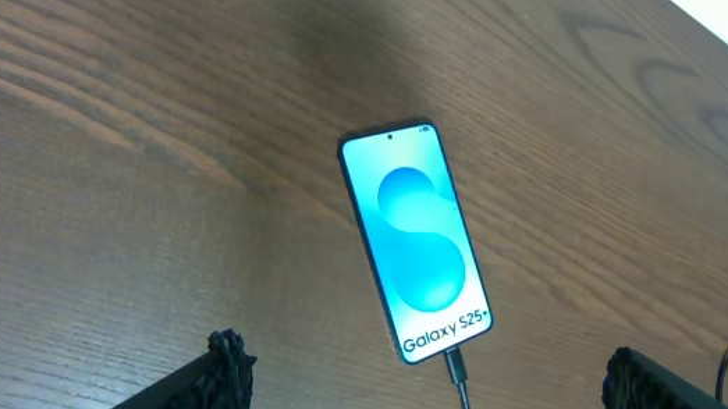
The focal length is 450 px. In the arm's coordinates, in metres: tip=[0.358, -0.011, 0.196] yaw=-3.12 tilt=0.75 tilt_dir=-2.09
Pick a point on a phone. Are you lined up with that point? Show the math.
Phone: pixel (398, 178)
Spot straight below the gripper: (278, 320)
Offset right in the image ≈ 0.072 m
Offset up in the image ≈ 0.095 m
Image right, in the arm's axes = (cos(yaw), sin(yaw)) = (cos(-3.12), sin(-3.12)) = (-1.000, -0.022)
Image up, in the arm's axes = (-sin(yaw), cos(yaw)) = (0.022, -1.000)
Move = offset right × image right + offset up × image up = 0.072 × (-1.000, -0.022) + 0.095 × (0.022, -1.000) = (-0.070, -0.097) m
Target = tip + move = (0.358, -0.011) + (-0.070, -0.097) = (0.288, -0.108) m
Distance to move = √((-0.070)² + (-0.097)²) = 0.120 m
Lined up (within 0.02 m)? 0.120 ≥ 0.02, so no
